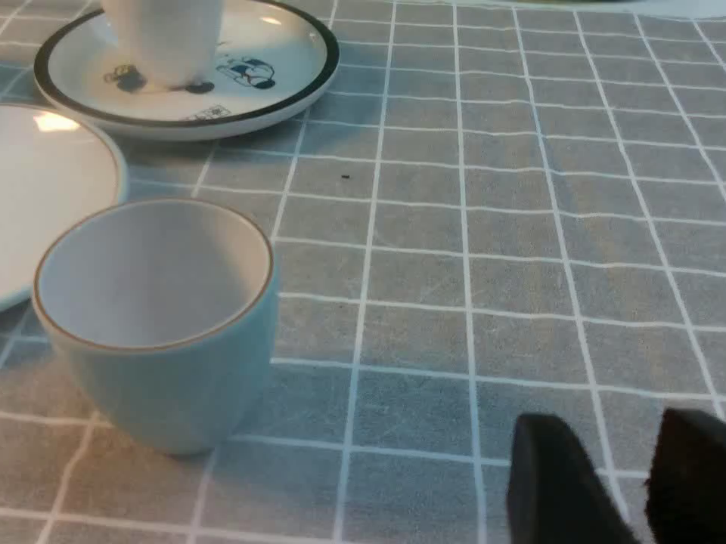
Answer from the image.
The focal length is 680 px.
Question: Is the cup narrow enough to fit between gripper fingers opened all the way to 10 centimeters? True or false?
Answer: true

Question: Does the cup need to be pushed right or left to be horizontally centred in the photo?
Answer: right

